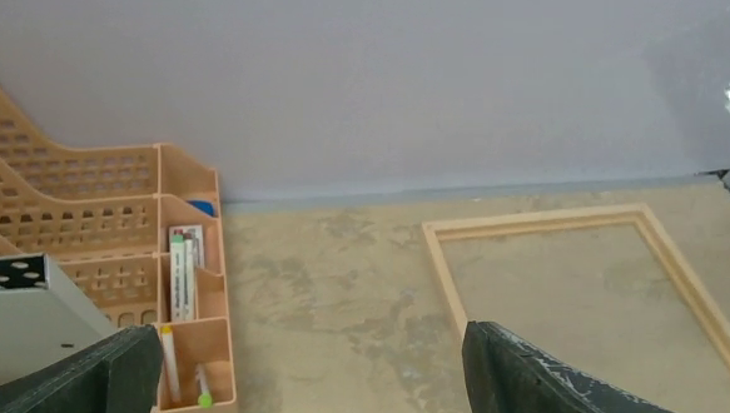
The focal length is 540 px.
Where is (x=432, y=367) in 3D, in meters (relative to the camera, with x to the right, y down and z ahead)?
(0.073, 0.175, 0.578)

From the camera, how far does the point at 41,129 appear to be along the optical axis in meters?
0.58

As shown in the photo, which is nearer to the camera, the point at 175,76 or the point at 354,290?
the point at 175,76

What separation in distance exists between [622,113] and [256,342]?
0.57 m

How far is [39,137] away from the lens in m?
0.57

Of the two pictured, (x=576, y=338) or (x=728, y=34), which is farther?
(x=728, y=34)

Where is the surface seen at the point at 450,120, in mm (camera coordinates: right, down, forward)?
(106, -107, 694)

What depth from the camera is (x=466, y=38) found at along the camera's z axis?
24.06 inches

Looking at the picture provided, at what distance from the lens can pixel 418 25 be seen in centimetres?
58.7

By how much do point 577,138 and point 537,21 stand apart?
0.702 ft

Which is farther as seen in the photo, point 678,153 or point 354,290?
point 678,153

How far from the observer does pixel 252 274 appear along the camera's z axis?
62.4 centimetres

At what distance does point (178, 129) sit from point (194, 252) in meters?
0.15

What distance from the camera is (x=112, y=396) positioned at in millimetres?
112

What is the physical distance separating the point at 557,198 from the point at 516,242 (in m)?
0.12

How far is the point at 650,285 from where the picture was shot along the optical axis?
2.288ft

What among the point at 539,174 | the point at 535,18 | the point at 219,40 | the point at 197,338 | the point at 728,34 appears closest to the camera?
the point at 197,338

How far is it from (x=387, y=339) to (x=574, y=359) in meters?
0.21

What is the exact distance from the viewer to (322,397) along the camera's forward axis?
21.15 inches

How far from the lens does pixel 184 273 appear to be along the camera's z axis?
1.717 feet

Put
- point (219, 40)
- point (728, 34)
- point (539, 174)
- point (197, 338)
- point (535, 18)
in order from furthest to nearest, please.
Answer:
point (539, 174) → point (728, 34) → point (535, 18) → point (219, 40) → point (197, 338)

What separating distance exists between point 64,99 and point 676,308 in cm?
75.8

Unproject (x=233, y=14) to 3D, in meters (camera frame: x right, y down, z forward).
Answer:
(-0.130, -0.188, 0.534)
